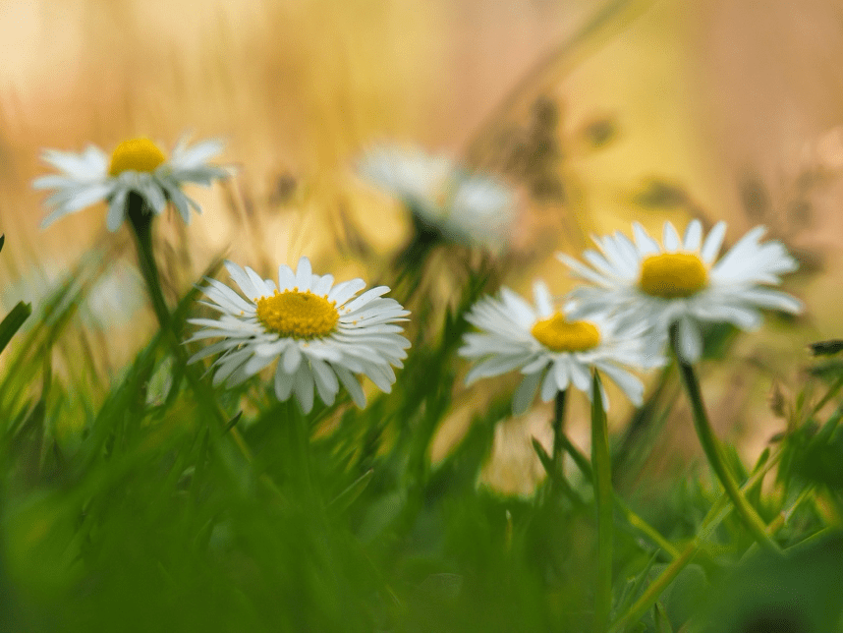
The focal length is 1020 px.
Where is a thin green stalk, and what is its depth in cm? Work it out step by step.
Location: (163, 312)
Edge pixels: (130, 192), (250, 461)
Size in the image = √((250 - 130)² + (461 - 192)²) = 295 px
Physical size ≈ 3.1 cm
Depth = focal length · physical size / size in the image = 1020 · 3.1 / 295 = 10.7 cm
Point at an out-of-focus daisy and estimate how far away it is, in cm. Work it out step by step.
Location: (684, 281)
Edge pixels: (558, 256), (794, 269)
Size in the image = √((794 - 558)² + (269 - 256)²) = 236 px
Physical size ≈ 2.4 cm
Depth = focal length · physical size / size in the image = 1020 · 2.4 / 236 = 10.4 cm
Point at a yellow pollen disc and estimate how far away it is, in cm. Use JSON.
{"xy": [298, 315], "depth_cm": 10.0}
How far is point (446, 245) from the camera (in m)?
0.148
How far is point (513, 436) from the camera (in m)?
0.144
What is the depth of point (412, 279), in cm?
13.2
